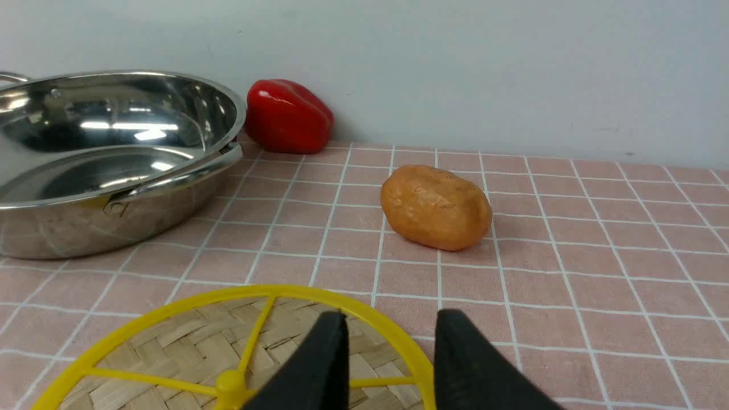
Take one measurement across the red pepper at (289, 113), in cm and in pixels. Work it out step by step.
Actual span ≈ 6.9 cm
Edges: (286, 152), (292, 82)
Apparent span = √((292 − 286)² + (152 − 82)²) = 70 px
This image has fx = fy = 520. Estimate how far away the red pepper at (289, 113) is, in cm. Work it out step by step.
Distance = focal length × actual span / apparent span = 520 × 6.9 / 70 = 51.3 cm
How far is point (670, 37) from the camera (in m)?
0.467
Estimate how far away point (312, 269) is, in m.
0.372
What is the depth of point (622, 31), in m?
0.468
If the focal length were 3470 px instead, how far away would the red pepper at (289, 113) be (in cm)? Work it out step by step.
Distance = focal length × actual span / apparent span = 3470 × 6.9 / 70 = 342.0 cm
